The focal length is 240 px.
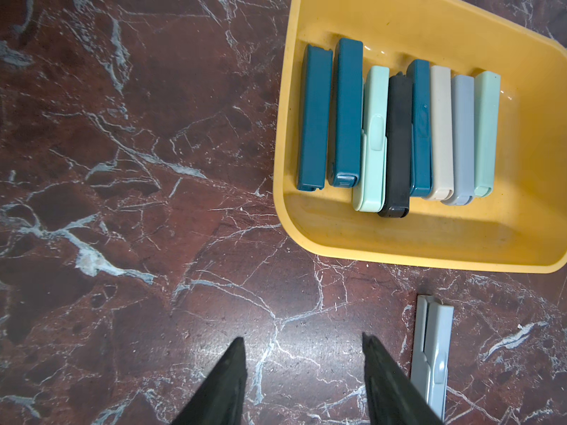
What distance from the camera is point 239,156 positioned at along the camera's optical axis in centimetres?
25.6

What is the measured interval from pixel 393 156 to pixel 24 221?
345mm

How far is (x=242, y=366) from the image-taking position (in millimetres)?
89

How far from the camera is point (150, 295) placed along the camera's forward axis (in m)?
0.24

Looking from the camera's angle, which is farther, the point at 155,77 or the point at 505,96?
the point at 505,96

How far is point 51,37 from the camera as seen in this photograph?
234mm

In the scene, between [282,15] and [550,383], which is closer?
[282,15]

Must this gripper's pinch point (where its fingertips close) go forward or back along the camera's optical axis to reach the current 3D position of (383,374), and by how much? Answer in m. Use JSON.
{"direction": "back", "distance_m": 0.025}

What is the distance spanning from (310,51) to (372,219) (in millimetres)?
180

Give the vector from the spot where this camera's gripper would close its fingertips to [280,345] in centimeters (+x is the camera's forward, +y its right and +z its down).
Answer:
(16.2, -1.1, 8.3)

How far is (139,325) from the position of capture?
0.24 meters

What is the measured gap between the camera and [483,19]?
229 millimetres

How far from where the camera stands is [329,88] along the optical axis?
23.7cm

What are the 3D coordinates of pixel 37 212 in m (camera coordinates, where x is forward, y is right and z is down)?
(0.228, -0.213, 0.000)

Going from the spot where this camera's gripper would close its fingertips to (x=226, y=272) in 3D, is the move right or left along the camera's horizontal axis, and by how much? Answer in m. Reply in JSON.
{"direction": "left", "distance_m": 0.066}

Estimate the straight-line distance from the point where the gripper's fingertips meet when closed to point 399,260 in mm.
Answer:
143

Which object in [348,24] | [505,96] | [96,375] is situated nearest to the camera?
[96,375]

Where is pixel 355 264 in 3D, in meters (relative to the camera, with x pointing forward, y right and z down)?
(0.274, 0.086, 0.057)

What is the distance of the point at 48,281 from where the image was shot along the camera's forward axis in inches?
8.97

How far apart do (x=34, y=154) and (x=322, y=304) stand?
0.30 meters

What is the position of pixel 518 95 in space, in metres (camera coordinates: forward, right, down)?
(0.301, 0.327, -0.153)

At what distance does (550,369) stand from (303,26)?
1.823 ft

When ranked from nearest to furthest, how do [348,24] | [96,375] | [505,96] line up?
[96,375]
[348,24]
[505,96]

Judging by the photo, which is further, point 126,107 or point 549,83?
point 549,83

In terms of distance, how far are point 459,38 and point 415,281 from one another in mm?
270

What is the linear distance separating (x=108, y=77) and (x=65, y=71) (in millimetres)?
34

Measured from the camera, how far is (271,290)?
10.14 inches
